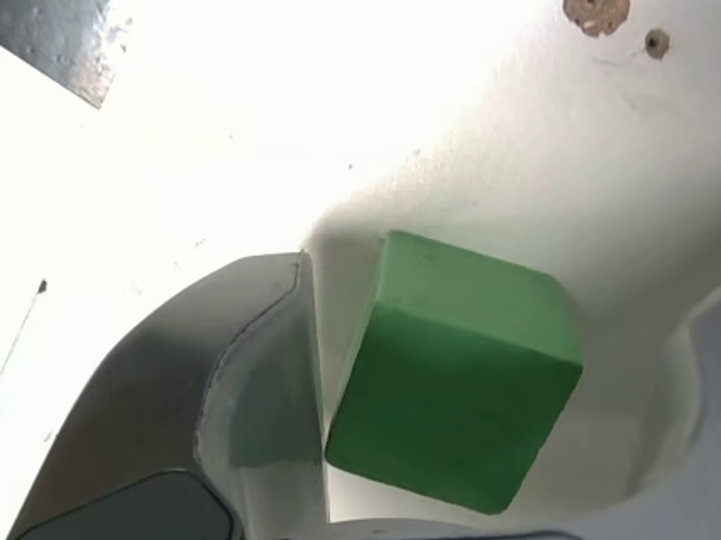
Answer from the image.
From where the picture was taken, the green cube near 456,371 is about 5 inches away.
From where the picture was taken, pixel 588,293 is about 6 inches away.
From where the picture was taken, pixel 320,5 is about 5 inches away.
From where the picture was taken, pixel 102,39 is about 6 inches away.
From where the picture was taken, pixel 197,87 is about 6 inches away.
